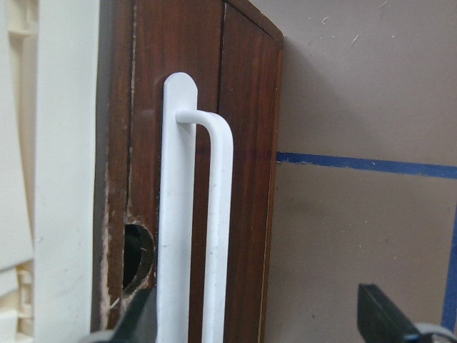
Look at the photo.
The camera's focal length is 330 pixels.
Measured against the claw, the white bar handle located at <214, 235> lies left.
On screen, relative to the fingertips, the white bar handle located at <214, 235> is higher.
